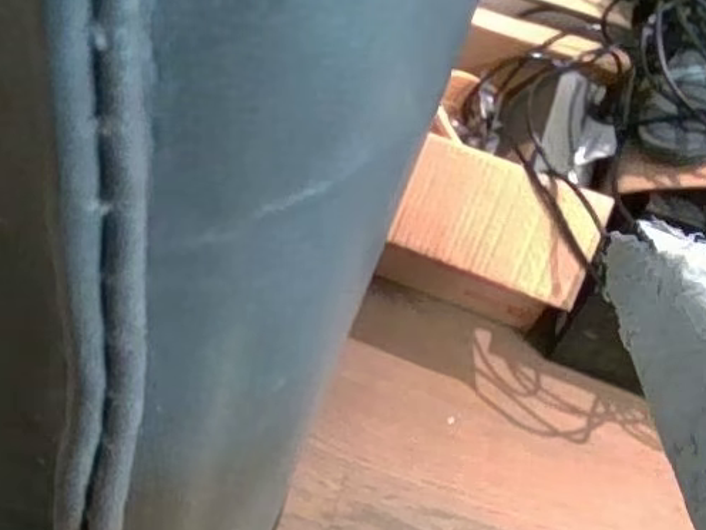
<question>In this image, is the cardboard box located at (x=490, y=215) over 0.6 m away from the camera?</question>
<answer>yes</answer>
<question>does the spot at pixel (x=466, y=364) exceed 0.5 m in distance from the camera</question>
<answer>yes</answer>
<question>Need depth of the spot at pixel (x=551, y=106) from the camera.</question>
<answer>1.075 m</answer>
